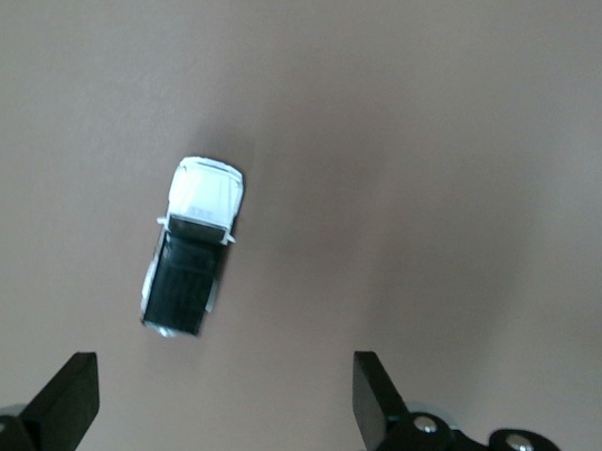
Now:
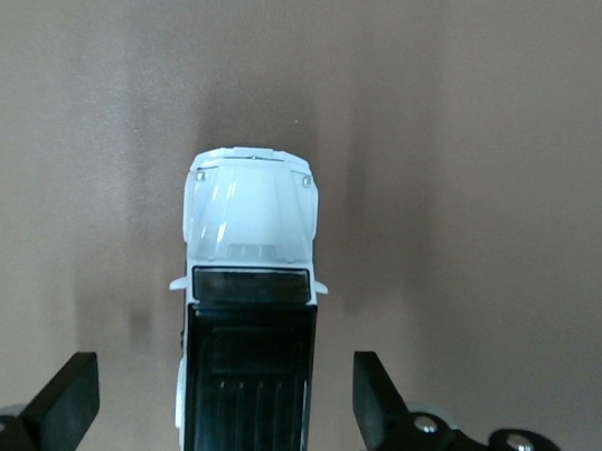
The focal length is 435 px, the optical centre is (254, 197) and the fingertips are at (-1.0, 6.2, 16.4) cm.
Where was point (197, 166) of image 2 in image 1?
[183, 164]
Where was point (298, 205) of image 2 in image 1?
[229, 195]
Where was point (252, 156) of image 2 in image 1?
[212, 165]
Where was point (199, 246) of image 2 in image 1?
[176, 206]
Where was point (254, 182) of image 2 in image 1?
[210, 180]
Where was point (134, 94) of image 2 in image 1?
[158, 116]
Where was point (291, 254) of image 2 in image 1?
[220, 219]
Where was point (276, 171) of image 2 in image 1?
[222, 176]
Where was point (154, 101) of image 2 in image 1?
[169, 122]
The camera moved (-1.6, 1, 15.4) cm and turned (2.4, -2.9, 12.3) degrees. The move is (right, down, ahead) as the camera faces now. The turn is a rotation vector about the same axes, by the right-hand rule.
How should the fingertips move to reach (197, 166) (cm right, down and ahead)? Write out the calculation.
In image 1: (183, 164)
Lens distortion: small
Corrected for the turn = (183, 164) rotated by (-2.4, 2.9, -12.3) degrees = (202, 196)
Disparity in y = 196 − 166 = 30 px
Pixels from centre = 196 − 197 = -1 px
Depth = (focal length × move down − pixels from centre × move ahead) / disparity = (435 × 1 − (-1) × 15.4) / 30 = (435 − (-15.4)) / 30 = 450.4 / 30 = 15.0 cm
Right of the camera = (x − centre x) × depth / focal length = (197 − 254) × 15.0 / 435 = -2.0 cm
Down from the camera = (y − centre y) × depth / focal length = (166 − 197) × 15.0 / 435 = -1.1 cm
Offset = (right, down, depth) − fingertips = (-2.0, -1.1, 15.0) − (-1.0, 6.2, 16.4) = (-1.0, -7.3, -1.4) cm
Between the fingers? no
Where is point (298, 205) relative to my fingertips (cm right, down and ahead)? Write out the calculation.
In image 1: (229, 195)
Lens distortion: small
Corrected for the turn = (229, 195) rotated by (-2.4, 2.9, -12.3) degrees = (253, 216)
Disparity in x = 253 − 298 = -45 px
Pixels from centre = 253 − 254 = -1 px
Depth = (focal length × move right − pixels from centre × move ahead) / disparity = (435 × (-1.6) − (-1) × 15.4) / (-45) = (-696 − (-15.4)) / (-45) = -680.6 / (-45) = 15.1 cm
Right of the camera = (x − centre x) × depth / focal length = (298 − 254) × 15.1 / 435 = 1.5 cm
Down from the camera = (y − centre y) × depth / focal length = (205 − 197) × 15.1 / 435 = 0.3 cm
Offset = (right, down, depth) − fingertips = (1.5, 0.3, 15.1) − (-1.0, 6.2, 16.4) = (2.5, -5.9, -1.3) cm
Between the fingers? no
